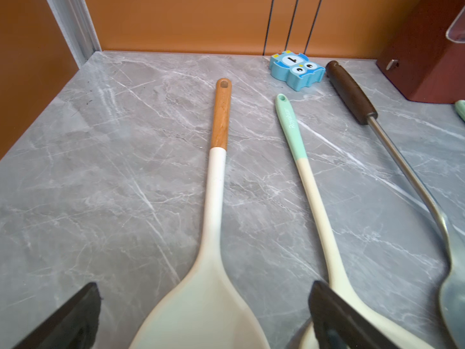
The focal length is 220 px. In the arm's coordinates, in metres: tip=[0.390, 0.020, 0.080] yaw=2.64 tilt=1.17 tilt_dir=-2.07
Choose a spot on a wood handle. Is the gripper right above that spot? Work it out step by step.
Wood handle: at (220, 120)
Spot straight below the gripper: (207, 316)
Offset right in the image: about 0.016 m
Offset up in the image: about 0.173 m
Image right, in the arm's axes = (cos(yaw), sin(yaw)) = (cos(2.64), sin(2.64)) = (-0.877, 0.481)
Image up, in the arm's axes = (-sin(yaw), cos(yaw)) = (-0.481, -0.877)
Move = offset right * image right + offset up * image up = 0.016 * (-0.877, 0.481) + 0.173 * (-0.481, -0.877) = (-0.097, -0.144) m
New position = tip + move = (0.390, 0.020) + (-0.097, -0.144) = (0.293, -0.124) m
Length of the move = sqrt((-0.097)^2 + (-0.144)^2) = 0.174 m
Lined up (within 0.02 m)? 0.174 >= 0.02, so no
